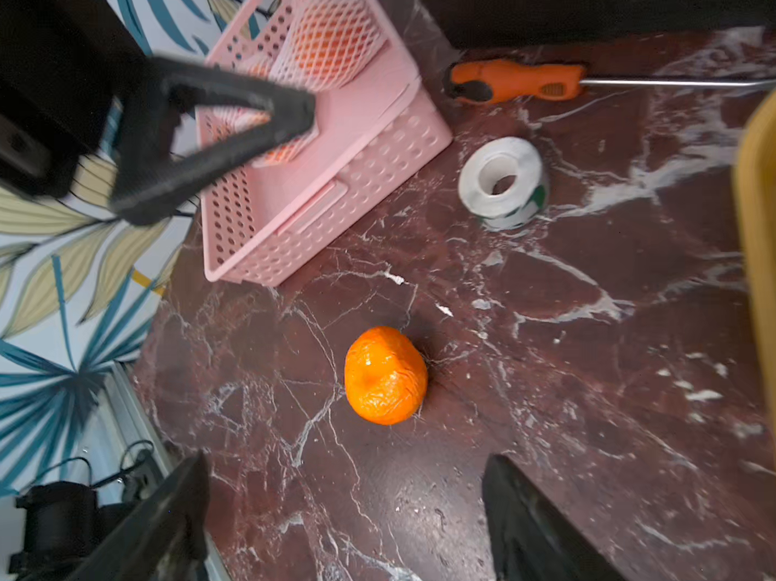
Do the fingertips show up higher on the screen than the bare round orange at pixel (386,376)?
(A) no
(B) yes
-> A
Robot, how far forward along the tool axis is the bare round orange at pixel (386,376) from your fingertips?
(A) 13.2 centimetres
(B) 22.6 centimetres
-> A
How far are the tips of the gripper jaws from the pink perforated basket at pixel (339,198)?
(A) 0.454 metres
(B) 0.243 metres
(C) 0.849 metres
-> B
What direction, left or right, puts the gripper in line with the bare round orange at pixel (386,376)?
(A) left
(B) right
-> B
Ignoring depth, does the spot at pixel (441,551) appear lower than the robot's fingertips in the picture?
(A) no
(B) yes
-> B
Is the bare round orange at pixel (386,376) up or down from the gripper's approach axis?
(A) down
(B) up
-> A
